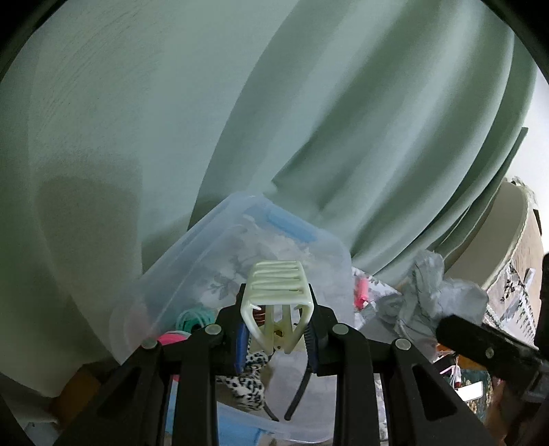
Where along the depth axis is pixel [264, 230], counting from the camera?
35.6 centimetres
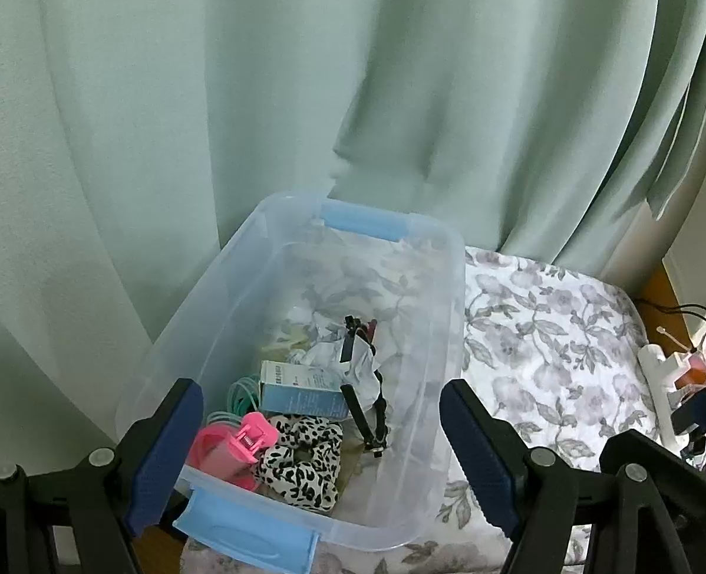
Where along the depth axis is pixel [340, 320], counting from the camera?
47.1 centimetres
